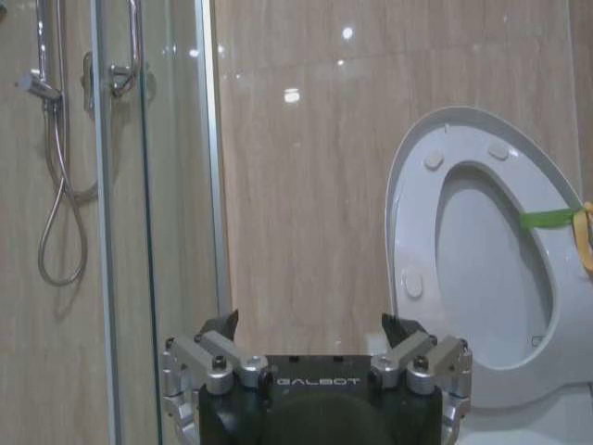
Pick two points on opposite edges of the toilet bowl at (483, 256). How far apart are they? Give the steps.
Real size ≈ 32.9 cm
Edges: (388, 265), (575, 249)
Apparent size = √((575 − 388)² + (265 − 249)²) = 188 px
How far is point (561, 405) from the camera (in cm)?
49.4
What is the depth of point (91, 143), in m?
0.857
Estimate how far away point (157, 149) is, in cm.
54.6
